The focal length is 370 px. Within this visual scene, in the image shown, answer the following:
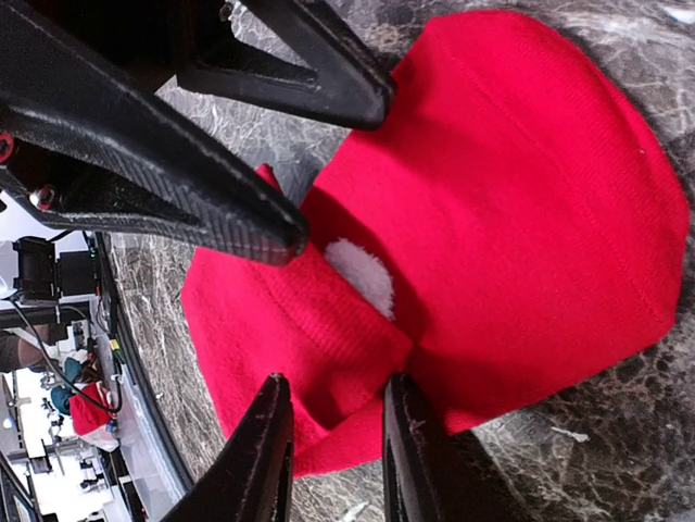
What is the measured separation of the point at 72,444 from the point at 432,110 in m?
3.850

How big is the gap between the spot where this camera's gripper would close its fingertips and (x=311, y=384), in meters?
0.013

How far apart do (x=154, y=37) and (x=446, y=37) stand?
8.1cm

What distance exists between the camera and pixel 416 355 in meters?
0.084

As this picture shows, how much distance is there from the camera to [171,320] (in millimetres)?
234

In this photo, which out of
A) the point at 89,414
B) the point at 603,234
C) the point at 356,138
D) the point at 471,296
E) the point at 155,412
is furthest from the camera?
the point at 89,414

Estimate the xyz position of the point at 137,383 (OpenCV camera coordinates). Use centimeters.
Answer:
(-22.3, 13.5, 36.1)

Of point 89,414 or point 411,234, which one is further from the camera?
point 89,414

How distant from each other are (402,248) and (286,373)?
0.149 feet

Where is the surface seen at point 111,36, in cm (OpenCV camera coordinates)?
(-6.1, -6.1, 7.5)

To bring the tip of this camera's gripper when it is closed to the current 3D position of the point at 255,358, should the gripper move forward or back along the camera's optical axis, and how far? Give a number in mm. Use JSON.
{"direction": "forward", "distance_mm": 26}

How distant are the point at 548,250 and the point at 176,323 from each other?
0.723 feet

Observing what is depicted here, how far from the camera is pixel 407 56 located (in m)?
0.078

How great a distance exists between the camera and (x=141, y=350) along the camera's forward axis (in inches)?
12.50

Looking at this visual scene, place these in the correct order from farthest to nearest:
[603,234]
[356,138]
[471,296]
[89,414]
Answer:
[89,414] > [356,138] > [471,296] > [603,234]

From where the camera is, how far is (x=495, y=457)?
0.243 ft

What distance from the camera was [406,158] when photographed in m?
0.082

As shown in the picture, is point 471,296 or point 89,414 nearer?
point 471,296

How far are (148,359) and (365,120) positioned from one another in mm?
308

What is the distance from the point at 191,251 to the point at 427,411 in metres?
0.166

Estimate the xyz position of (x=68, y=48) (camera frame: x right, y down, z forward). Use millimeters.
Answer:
(-39, -31, 38)

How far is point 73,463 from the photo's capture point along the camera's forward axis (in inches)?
96.28

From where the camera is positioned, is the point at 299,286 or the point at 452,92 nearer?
the point at 452,92

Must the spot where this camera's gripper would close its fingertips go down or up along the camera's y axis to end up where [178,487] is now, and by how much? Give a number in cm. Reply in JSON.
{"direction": "down", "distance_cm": 18.3}

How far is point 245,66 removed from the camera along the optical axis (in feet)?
0.281

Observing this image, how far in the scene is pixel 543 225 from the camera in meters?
0.061

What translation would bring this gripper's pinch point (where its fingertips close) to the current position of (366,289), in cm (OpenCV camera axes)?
(0.6, -2.3, 1.1)
